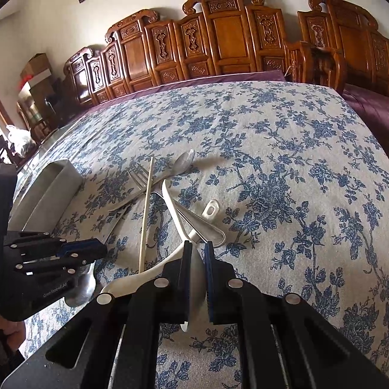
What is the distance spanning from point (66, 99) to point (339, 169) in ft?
7.550

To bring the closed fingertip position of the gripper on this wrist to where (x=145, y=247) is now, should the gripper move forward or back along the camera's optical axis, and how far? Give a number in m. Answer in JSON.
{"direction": "forward", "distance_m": 0.060}

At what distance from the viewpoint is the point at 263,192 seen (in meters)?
0.199

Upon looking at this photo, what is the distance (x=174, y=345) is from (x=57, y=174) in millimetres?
413

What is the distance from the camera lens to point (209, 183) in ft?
0.750

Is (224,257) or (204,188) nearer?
(224,257)

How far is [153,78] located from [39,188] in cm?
118.0

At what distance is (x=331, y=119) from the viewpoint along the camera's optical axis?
0.266 m

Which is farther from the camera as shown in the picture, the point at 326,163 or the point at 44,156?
the point at 44,156

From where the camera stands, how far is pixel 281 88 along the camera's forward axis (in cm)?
39.8

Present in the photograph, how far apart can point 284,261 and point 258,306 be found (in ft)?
0.337

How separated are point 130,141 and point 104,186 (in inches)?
5.07

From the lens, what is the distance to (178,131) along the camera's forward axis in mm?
336

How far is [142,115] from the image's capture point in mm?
457

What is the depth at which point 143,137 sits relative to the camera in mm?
359

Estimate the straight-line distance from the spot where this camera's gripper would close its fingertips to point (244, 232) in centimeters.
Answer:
6.5

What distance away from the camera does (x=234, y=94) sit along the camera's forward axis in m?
0.409

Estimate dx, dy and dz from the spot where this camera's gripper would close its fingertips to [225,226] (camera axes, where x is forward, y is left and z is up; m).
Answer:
(0.055, -0.028, 0.009)

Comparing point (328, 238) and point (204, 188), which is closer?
point (328, 238)

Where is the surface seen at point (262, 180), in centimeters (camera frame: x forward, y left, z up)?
(21.1, -8.1, 1.8)

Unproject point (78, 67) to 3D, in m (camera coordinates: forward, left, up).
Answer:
(1.211, 1.136, 1.258)

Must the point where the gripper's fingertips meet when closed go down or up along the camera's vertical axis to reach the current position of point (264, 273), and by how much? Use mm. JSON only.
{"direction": "down", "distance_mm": 27}

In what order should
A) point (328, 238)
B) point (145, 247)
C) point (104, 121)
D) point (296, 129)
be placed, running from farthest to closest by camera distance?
point (104, 121), point (296, 129), point (145, 247), point (328, 238)

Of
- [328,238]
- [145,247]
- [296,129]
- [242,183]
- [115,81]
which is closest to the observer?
[328,238]

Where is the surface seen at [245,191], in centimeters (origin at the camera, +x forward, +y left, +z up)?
(20.6, -5.9, 0.3)

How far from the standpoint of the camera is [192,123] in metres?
0.346

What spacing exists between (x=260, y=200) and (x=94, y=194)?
25.6cm
